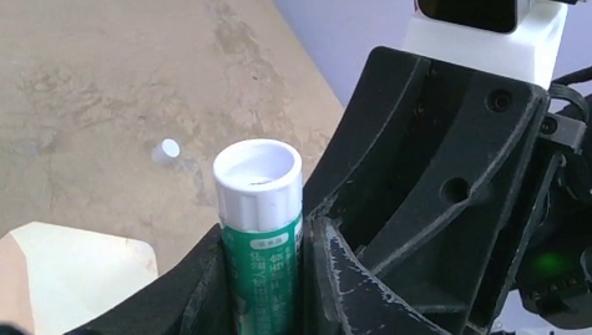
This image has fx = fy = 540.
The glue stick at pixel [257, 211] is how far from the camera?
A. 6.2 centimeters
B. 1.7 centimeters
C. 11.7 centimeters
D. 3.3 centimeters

C

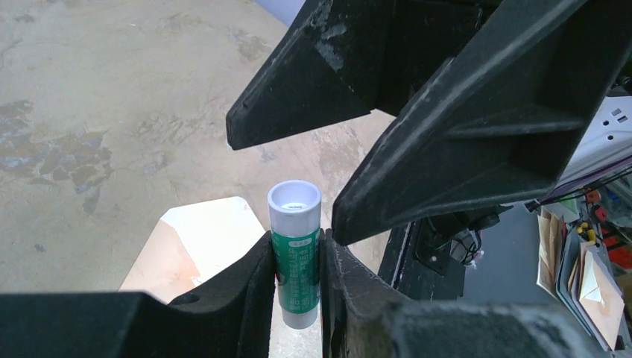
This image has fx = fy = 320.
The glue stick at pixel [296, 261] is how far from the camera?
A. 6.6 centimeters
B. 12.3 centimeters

B

